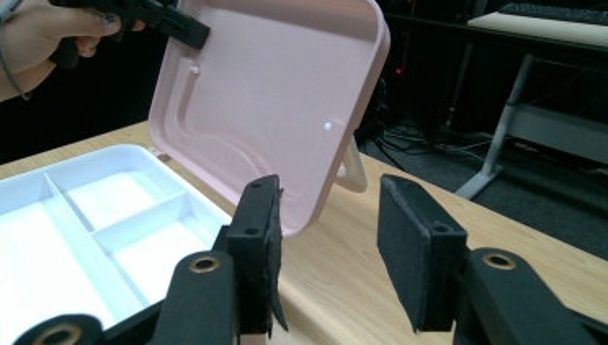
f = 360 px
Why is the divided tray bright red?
The divided tray isn't red; it is white.

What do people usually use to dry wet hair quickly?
A hair dryer

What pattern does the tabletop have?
The tabletop has a light wood grain pattern.

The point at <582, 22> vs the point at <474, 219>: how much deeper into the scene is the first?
About 62.6 cm

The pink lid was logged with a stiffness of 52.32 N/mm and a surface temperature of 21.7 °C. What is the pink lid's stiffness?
52.32 N/mm

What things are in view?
Pink lid, white divided tray, black grippers, wooden table, hand, desk leg, cables

